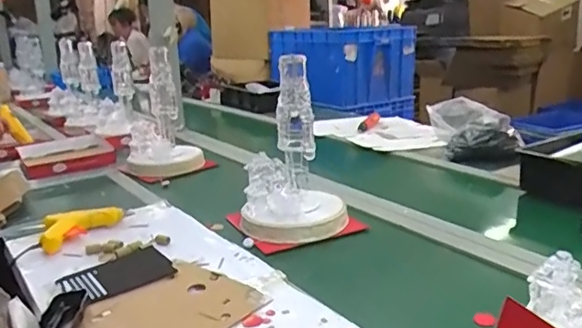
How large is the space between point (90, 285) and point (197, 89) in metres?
2.01

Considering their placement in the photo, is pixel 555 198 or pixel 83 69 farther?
pixel 83 69

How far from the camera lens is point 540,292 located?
65.2 cm

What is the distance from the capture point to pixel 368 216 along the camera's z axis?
109.1 centimetres

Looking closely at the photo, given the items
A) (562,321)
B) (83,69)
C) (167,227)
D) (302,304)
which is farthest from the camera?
(83,69)

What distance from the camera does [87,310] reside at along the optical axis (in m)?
0.80

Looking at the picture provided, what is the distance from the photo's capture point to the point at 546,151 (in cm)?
124.8

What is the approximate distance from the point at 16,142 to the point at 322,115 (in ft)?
4.00

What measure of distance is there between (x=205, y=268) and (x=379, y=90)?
1.86 metres

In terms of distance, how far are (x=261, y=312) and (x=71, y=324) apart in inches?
10.41

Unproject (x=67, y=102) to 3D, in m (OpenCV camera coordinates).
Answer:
(-1.019, -0.280, 2.513)

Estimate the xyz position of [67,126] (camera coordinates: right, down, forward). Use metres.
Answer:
(-0.894, -0.151, 2.212)

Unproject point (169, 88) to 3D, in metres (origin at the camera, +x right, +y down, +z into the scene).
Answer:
(-0.337, -0.208, 1.528)

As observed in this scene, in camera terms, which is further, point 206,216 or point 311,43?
point 311,43

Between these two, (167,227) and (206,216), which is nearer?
(167,227)

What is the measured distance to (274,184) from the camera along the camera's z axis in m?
1.14

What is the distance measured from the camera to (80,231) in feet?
3.68

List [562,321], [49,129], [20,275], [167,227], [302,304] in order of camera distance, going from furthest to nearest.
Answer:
[49,129] > [167,227] > [20,275] > [302,304] > [562,321]

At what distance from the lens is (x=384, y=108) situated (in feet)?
8.62

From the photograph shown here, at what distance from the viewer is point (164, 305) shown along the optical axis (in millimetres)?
813

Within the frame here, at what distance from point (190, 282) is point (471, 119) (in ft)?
3.30

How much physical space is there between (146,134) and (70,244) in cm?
64.1

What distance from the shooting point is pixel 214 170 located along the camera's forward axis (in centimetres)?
155.5
